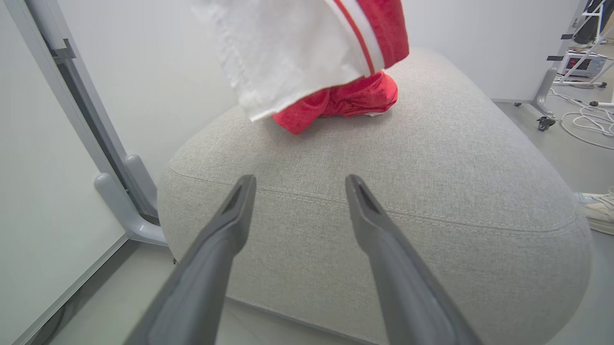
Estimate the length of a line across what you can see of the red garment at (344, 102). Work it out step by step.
Real size ≈ 17.0 cm
Endpoints: (278, 123), (396, 87)
Apparent size = √((396 − 278)² + (123 − 87)²) = 123 px
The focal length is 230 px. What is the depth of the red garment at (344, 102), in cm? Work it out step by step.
Distance from the camera = focal length × real size / apparent size = 230 × 17.0 / 123 = 31.8 cm
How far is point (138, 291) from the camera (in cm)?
51.8
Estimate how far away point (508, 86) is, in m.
1.124
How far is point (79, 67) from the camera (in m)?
0.429
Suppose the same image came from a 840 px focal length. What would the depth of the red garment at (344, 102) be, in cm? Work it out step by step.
Distance from the camera = focal length × real size / apparent size = 840 × 17.0 / 123 = 116.1 cm
